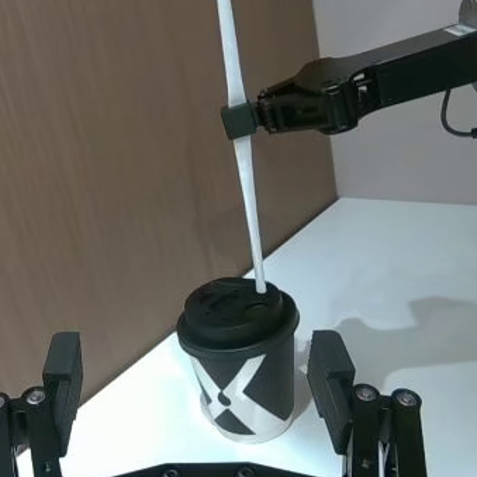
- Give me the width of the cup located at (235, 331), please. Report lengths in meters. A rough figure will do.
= 0.08
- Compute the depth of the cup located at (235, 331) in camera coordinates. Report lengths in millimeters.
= 379
